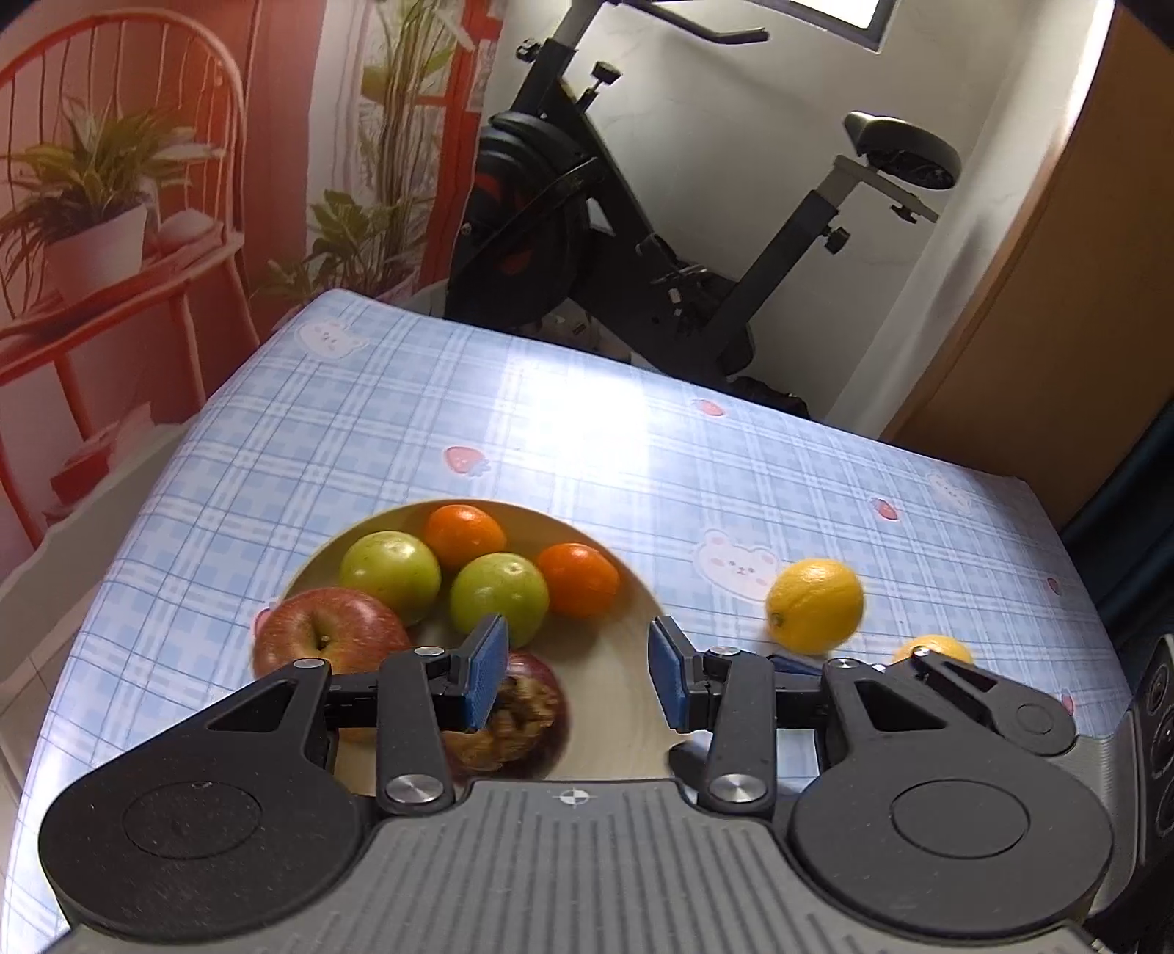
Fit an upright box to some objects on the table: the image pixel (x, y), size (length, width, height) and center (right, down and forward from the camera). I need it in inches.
1. yellow lemon: [814, 605]; [2.0, 1.7, 2.0]; [4.8, 3.0, 11.2] in

